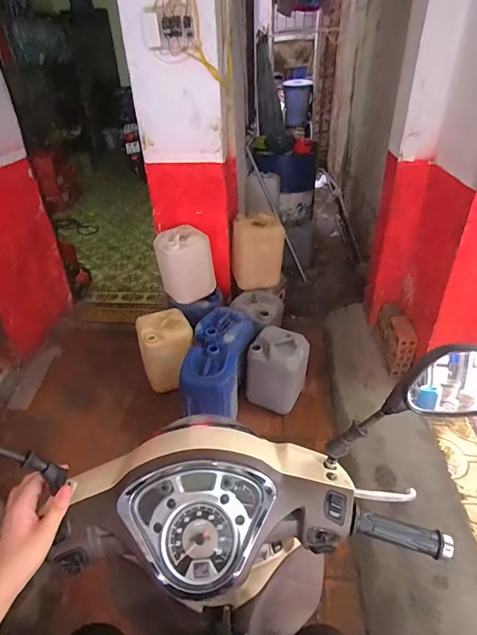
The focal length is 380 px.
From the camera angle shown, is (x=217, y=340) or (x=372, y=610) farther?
(x=217, y=340)

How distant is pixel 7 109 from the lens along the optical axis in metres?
1.93

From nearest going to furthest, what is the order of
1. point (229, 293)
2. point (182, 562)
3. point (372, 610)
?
point (182, 562), point (372, 610), point (229, 293)

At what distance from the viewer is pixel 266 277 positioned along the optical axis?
2150 millimetres

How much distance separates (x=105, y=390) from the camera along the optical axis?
203.9 cm

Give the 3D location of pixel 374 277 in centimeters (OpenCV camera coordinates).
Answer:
(77.5, -22.9, 218.7)

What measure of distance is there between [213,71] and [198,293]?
3.289ft

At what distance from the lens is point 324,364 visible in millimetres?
2188

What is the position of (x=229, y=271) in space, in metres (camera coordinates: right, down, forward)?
(-0.053, -0.268, 2.206)

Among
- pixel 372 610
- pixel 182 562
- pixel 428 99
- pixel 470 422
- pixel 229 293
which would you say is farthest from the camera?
pixel 229 293

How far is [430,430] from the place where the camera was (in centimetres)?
171.4

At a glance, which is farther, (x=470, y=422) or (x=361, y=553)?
(x=470, y=422)

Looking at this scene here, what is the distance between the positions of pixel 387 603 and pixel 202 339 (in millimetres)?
1190

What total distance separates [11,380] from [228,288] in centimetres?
127.3

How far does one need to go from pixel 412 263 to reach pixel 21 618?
222.2 cm

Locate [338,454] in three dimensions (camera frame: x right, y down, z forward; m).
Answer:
(0.135, 0.186, 0.521)

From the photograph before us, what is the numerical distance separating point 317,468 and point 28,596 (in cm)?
128.8

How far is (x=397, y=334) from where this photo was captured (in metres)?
1.84

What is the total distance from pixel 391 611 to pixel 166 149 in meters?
2.00

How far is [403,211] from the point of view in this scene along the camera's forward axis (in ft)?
6.42

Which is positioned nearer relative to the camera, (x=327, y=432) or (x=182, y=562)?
(x=182, y=562)

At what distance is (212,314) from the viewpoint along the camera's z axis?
6.631 ft

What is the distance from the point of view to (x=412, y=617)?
113.9 cm
